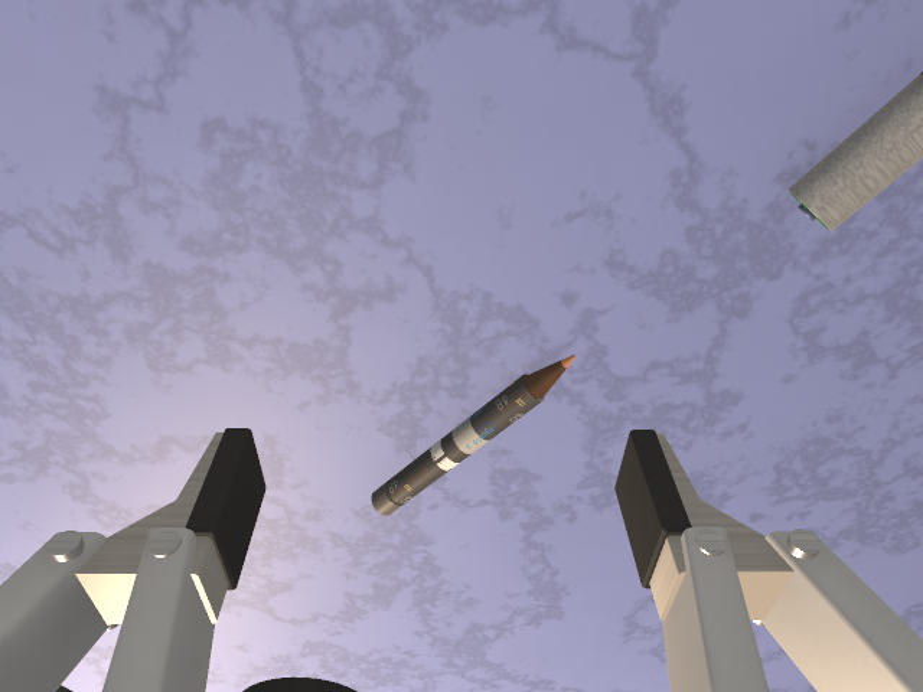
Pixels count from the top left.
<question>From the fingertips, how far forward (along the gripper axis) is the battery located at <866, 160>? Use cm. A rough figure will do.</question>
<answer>8 cm</answer>
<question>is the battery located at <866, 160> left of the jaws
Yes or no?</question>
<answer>no</answer>
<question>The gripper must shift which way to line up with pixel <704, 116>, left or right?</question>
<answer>right</answer>
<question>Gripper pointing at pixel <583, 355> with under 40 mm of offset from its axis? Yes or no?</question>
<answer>no</answer>
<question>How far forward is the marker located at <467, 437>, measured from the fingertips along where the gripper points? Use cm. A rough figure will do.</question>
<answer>9 cm</answer>
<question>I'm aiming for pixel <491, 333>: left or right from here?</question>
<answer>right</answer>
